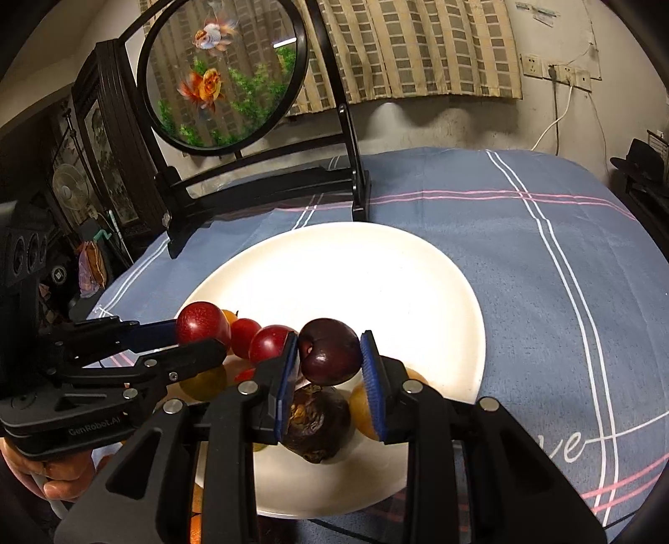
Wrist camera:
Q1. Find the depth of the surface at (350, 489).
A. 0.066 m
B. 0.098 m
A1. B

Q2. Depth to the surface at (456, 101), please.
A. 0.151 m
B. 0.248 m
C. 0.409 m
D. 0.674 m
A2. D

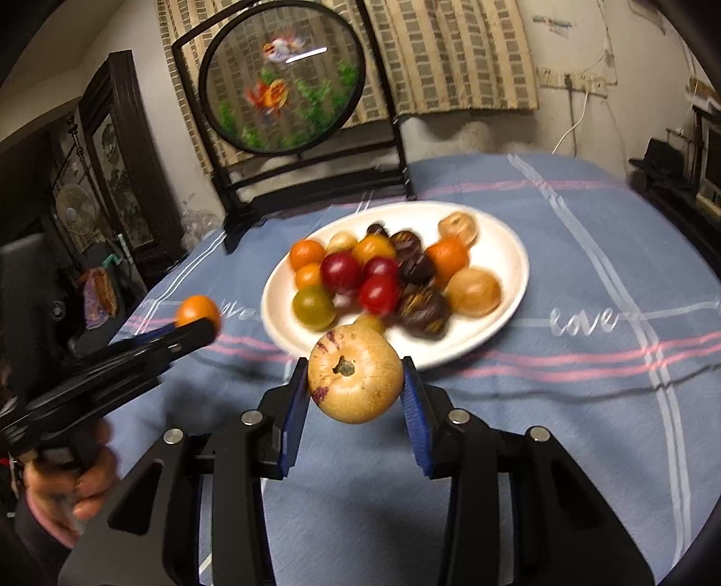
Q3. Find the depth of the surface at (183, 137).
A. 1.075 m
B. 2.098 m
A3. A

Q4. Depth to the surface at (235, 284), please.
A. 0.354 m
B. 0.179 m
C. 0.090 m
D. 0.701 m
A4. A

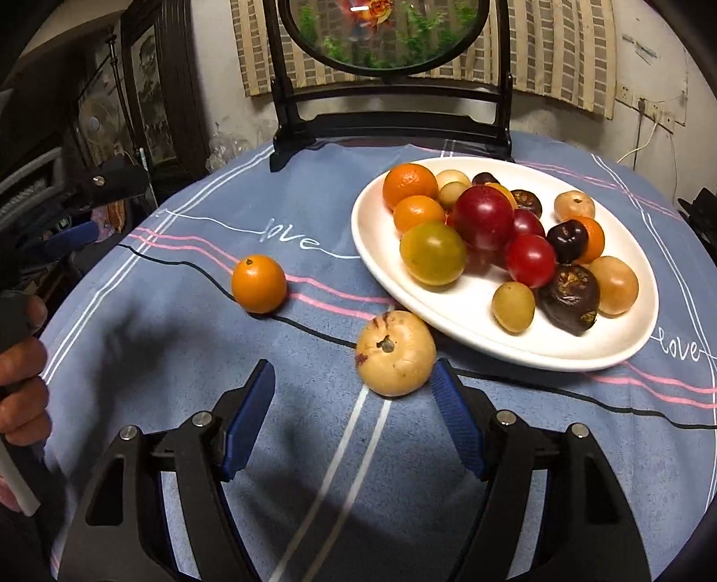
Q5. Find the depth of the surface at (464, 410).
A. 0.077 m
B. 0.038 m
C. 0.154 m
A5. A

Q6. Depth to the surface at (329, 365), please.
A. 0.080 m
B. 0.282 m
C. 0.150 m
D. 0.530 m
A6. C

